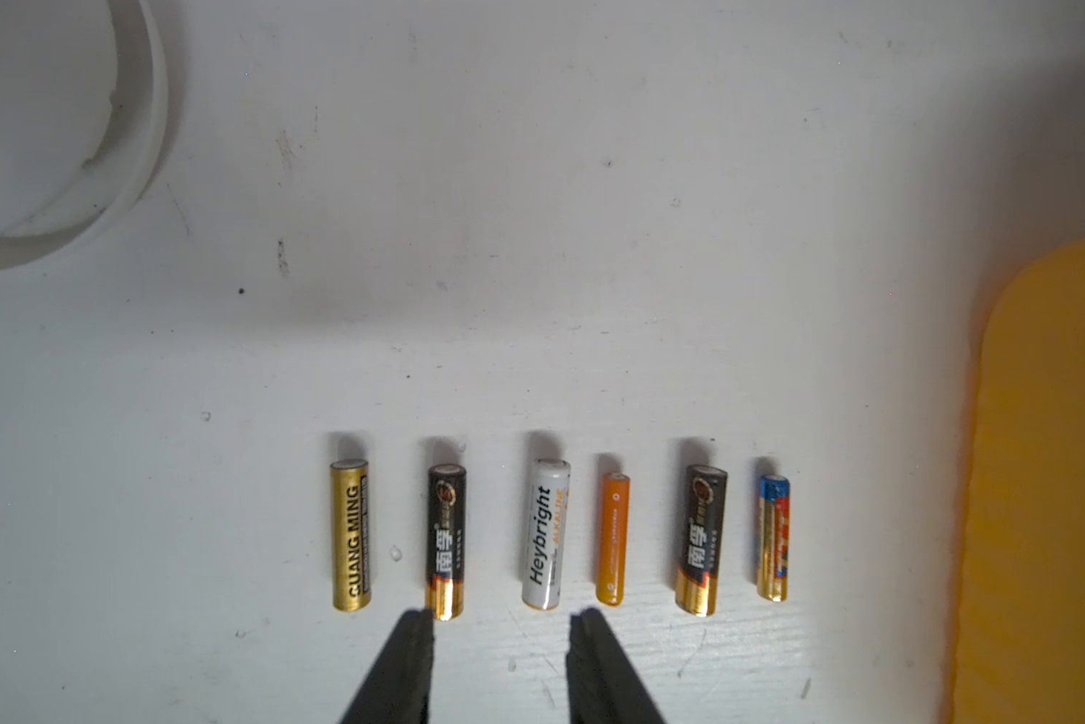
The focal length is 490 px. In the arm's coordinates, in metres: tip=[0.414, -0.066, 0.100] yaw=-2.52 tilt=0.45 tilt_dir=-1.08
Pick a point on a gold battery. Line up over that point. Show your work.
Gold battery: pixel (345, 472)
Spot straight below the gripper: (492, 491)
Error right in the image ≈ -0.050 m
Error up in the image ≈ 0.010 m
Image right, in the arm's axes = (cos(yaw), sin(yaw)) = (cos(-2.52), sin(-2.52)) = (-0.813, -0.582)
Image up, in the arm's axes = (-sin(yaw), cos(yaw)) = (0.582, -0.813)
Move = error right × image right + error up × image up = -0.050 × (-0.813, -0.582) + 0.010 × (0.582, -0.813) = (0.046, 0.021) m
Goal = tip + move = (0.414, -0.066) + (0.046, 0.021) = (0.460, -0.045) m
Length of the move = √(0.046² + 0.021²) = 0.051 m
Already lined up (within 0.02 m)? 0.051 ≥ 0.02, so no
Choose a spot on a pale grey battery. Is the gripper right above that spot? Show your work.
Pale grey battery: pixel (547, 499)
Spot straight below the gripper: (492, 491)
Error right in the image ≈ 0.019 m
Error up in the image ≈ 0.001 m
Image right, in the arm's axes = (cos(yaw), sin(yaw)) = (cos(-2.52), sin(-2.52)) = (-0.813, -0.582)
Image up, in the arm's axes = (-sin(yaw), cos(yaw)) = (0.582, -0.813)
Move = error right × image right + error up × image up = 0.019 × (-0.813, -0.582) + 0.001 × (0.582, -0.813) = (-0.015, -0.012) m
Goal = tip + move = (0.414, -0.066) + (-0.015, -0.012) = (0.399, -0.078) m
Length of the move = √((-0.015)² + (-0.012)²) = 0.019 m
Lined up (within 0.02 m)? 0.019 < 0.02, so yes
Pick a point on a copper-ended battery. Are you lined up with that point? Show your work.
Copper-ended battery: pixel (706, 481)
Spot straight below the gripper: (492, 491)
Error right in the image ≈ 0.076 m
Error up in the image ≈ 0.005 m
Image right, in the arm's axes = (cos(yaw), sin(yaw)) = (cos(-2.52), sin(-2.52)) = (-0.813, -0.582)
Image up, in the arm's axes = (-sin(yaw), cos(yaw)) = (0.582, -0.813)
Move = error right × image right + error up × image up = 0.076 × (-0.813, -0.582) + 0.005 × (0.582, -0.813) = (-0.059, -0.048) m
Goal = tip + move = (0.414, -0.066) + (-0.059, -0.048) = (0.355, -0.114) m
Length of the move = √((-0.059)² + (-0.048)²) = 0.076 m
Lined up (within 0.02 m)? 0.076 ≥ 0.02, so no
